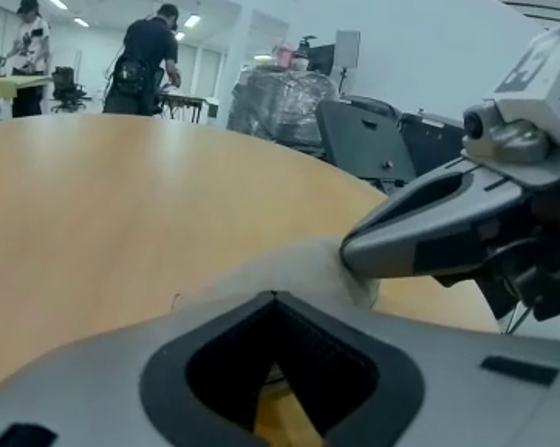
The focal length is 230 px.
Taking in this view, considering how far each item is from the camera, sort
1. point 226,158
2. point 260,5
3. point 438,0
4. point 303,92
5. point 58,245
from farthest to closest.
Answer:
point 260,5 > point 438,0 > point 303,92 > point 226,158 > point 58,245

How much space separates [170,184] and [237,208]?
107 millimetres

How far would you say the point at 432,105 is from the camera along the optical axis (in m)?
1.680

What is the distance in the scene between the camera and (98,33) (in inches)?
143.28

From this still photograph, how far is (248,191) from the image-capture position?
0.374m

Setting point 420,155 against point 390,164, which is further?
point 420,155

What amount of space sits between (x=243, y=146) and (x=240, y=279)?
55.1 centimetres

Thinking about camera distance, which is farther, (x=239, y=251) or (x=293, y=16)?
(x=293, y=16)

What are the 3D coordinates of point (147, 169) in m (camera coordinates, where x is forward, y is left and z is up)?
(0.343, 0.217, 0.083)

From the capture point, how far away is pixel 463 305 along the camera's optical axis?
0.820 feet

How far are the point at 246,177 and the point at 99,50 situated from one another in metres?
7.029

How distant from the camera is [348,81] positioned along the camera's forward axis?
7.566 ft

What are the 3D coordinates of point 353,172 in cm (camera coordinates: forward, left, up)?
(74.3, -24.5, 16.3)

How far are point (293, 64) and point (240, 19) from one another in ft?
9.067

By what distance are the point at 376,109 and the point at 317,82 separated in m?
0.592

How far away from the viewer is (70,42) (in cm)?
341.3

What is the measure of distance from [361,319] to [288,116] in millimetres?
1266

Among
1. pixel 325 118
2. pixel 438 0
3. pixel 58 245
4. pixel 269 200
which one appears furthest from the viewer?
pixel 438 0

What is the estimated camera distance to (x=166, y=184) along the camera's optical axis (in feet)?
1.036

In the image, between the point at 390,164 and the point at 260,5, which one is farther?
the point at 260,5

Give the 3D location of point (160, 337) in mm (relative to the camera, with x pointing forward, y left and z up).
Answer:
(72, 39, -40)

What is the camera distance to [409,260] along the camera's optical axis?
0.387ft

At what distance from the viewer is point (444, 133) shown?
3.415 feet
